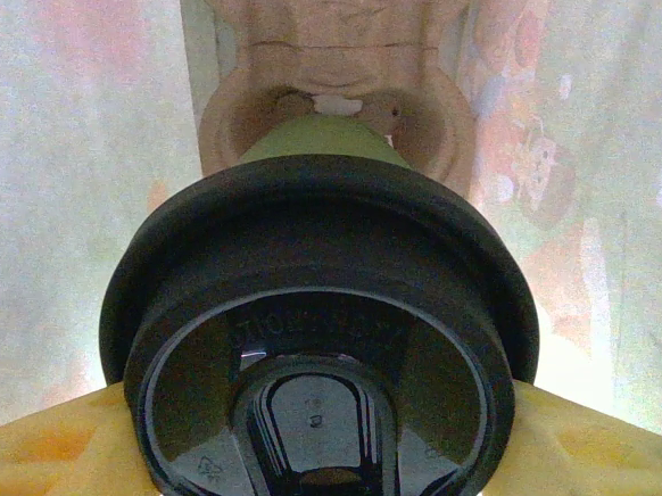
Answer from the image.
Prompt: What's the camera depth reading for pixel 123,233? Answer in cm.
Response: 23.9

Prompt: Camera-to-pixel 574,479 range? Answer in cm.
Response: 6.2

Prompt: Which of the two, pixel 21,198 or pixel 387,386, is further from the camera?
Response: pixel 21,198

Prompt: Distance of pixel 19,462 from the lens? Answer in cm.
Response: 6.5

Prompt: what depth is pixel 425,218 at
Answer in cm.
Response: 8.7

Prompt: If you measured straight from pixel 636,92 to pixel 387,386 with a ruler, what would you get? Answer in cm.
Response: 19.1

Prompt: Distance of pixel 123,233 relative to pixel 574,479? Answer in cm.
Response: 23.3

Prompt: Can you tell if pixel 636,92 is more than 30cm away from the camera?
Response: nope

